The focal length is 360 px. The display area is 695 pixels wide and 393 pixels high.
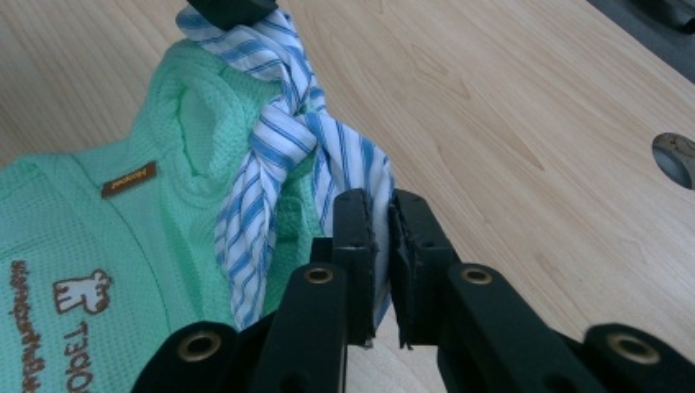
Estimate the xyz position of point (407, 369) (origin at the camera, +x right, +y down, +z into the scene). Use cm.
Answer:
(3.0, 8.6, 17.7)

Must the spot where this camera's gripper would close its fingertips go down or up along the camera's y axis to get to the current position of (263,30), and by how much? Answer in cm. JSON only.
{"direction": "up", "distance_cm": 5.5}

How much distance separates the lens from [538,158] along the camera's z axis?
0.799ft

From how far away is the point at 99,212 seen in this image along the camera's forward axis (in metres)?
0.19

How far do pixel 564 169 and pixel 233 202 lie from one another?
23.2 cm

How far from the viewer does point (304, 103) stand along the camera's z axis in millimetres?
100

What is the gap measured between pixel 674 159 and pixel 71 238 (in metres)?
0.40

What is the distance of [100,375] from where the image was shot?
0.16 m

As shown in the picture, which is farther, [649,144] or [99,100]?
[649,144]

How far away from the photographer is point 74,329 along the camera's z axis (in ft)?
0.53

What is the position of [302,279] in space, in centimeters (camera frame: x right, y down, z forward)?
(-0.8, 1.6, 6.7)

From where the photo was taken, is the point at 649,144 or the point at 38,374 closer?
the point at 38,374

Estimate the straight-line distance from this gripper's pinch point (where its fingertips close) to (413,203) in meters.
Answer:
0.03

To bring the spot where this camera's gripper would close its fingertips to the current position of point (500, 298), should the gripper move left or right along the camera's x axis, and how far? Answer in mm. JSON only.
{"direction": "right", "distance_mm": 19}

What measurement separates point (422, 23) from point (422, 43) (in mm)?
22

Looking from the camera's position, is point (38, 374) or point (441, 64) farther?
point (441, 64)

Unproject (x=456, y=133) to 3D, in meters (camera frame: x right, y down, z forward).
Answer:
(0.074, -0.043, 0.242)

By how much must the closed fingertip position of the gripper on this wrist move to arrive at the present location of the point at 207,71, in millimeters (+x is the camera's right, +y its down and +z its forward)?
(-56, -49, 7)

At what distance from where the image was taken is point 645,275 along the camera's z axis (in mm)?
217

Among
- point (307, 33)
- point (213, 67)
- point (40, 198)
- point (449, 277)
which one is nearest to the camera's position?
point (449, 277)

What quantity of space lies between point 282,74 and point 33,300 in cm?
16.7

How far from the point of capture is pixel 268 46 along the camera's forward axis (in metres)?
0.10

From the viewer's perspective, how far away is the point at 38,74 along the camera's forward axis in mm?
216

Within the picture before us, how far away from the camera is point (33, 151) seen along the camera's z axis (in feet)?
0.64

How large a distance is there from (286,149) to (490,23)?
277 mm

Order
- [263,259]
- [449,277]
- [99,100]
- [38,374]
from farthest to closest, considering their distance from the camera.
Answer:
[99,100] > [38,374] > [263,259] > [449,277]

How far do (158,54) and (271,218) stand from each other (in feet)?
0.66
